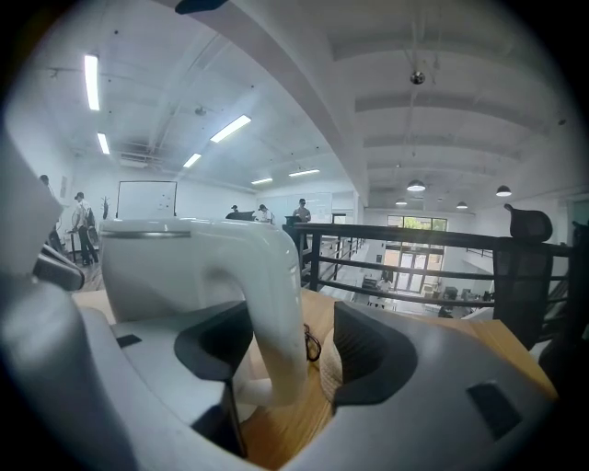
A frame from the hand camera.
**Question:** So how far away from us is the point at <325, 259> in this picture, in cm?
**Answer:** 94.2 centimetres

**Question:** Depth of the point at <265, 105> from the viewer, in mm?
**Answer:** 2449 millimetres

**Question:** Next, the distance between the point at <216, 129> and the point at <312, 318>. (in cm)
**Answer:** 477.7 centimetres

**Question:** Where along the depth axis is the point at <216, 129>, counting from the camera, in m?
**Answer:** 3.085 metres

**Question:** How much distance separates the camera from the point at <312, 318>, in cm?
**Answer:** 36.0 centimetres

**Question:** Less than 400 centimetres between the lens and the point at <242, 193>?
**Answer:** No

